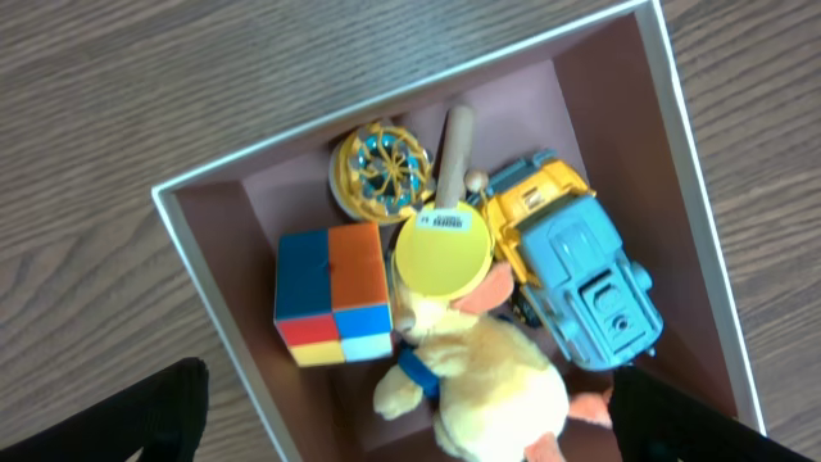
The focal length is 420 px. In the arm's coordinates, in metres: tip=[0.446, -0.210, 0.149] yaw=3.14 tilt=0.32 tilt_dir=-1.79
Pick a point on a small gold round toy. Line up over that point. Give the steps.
Small gold round toy: pixel (380, 159)
Going straight down, the gripper lands at: (393, 268)
Offset right in the picture ≈ -0.006 m
Offset up in the picture ≈ 0.052 m
Picture right, in the arm's axes = (cos(yaw), sin(yaw)) = (cos(3.14), sin(3.14)) = (-1.000, 0.002)
Picture up, in the arm's axes = (-sin(yaw), cos(yaw)) = (-0.002, -1.000)
Move = offset right * picture right + offset up * picture up = -0.006 * (-1.000, 0.002) + 0.052 * (-0.002, -1.000) = (0.006, -0.052) m
Goal = tip + move = (0.446, -0.210) + (0.006, -0.052) = (0.452, -0.262) m
Length of the move = sqrt(0.006^2 + (-0.052)^2) = 0.052 m
Lined up already (within 0.02 m)? 0.052 >= 0.02, so no
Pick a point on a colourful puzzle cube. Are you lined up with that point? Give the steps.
Colourful puzzle cube: pixel (331, 309)
Going straight down, the gripper lands at: (393, 268)
Offset right in the picture ≈ -0.027 m
Offset up in the picture ≈ -0.011 m
Picture right, in the arm's axes = (cos(yaw), sin(yaw)) = (cos(3.14), sin(3.14)) = (-1.000, 0.002)
Picture up, in the arm's axes = (-sin(yaw), cos(yaw)) = (-0.002, -1.000)
Move = offset right * picture right + offset up * picture up = -0.027 * (-1.000, 0.002) + (-0.011) * (-0.002, -1.000) = (0.027, 0.011) m
Goal = tip + move = (0.446, -0.210) + (0.027, 0.011) = (0.473, -0.199) m
Length of the move = sqrt(0.027^2 + 0.011^2) = 0.029 m
Lined up (within 0.02 m)? 0.029 >= 0.02, so no
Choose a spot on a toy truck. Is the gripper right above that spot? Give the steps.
Toy truck: pixel (580, 297)
Going straight down, the gripper lands at: (393, 268)
Offset right in the picture ≈ 0.081 m
Offset up in the picture ≈ -0.007 m
Picture right, in the arm's axes = (cos(yaw), sin(yaw)) = (cos(3.14), sin(3.14)) = (-1.000, 0.002)
Picture up, in the arm's axes = (-sin(yaw), cos(yaw)) = (-0.002, -1.000)
Move = offset right * picture right + offset up * picture up = 0.081 * (-1.000, 0.002) + (-0.007) * (-0.002, -1.000) = (-0.081, 0.007) m
Goal = tip + move = (0.446, -0.210) + (-0.081, 0.007) = (0.365, -0.203) m
Length of the move = sqrt((-0.081)^2 + 0.007^2) = 0.081 m
Lined up (within 0.02 m)? 0.081 >= 0.02, so no
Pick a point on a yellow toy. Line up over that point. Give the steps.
Yellow toy: pixel (506, 408)
Going straight down, the gripper lands at: (393, 268)
Offset right in the picture ≈ 0.050 m
Offset up in the picture ≈ -0.058 m
Picture right, in the arm's axes = (cos(yaw), sin(yaw)) = (cos(3.14), sin(3.14)) = (-1.000, 0.002)
Picture up, in the arm's axes = (-sin(yaw), cos(yaw)) = (-0.002, -1.000)
Move = offset right * picture right + offset up * picture up = 0.050 * (-1.000, 0.002) + (-0.058) * (-0.002, -1.000) = (-0.050, 0.058) m
Goal = tip + move = (0.446, -0.210) + (-0.050, 0.058) = (0.396, -0.152) m
Length of the move = sqrt((-0.050)^2 + 0.058^2) = 0.077 m
Lined up already (within 0.02 m)? 0.077 >= 0.02, so no
